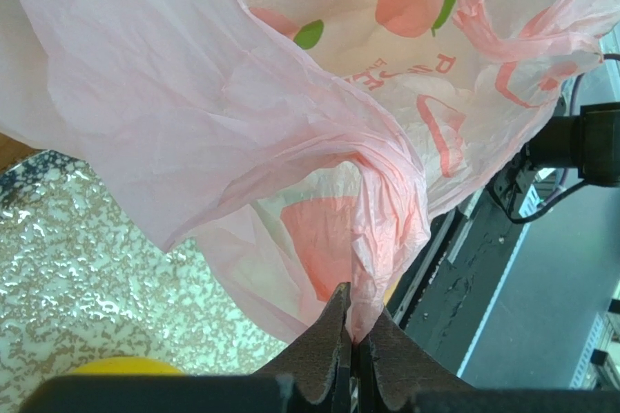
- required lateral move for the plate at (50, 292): left
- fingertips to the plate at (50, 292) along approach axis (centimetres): 5
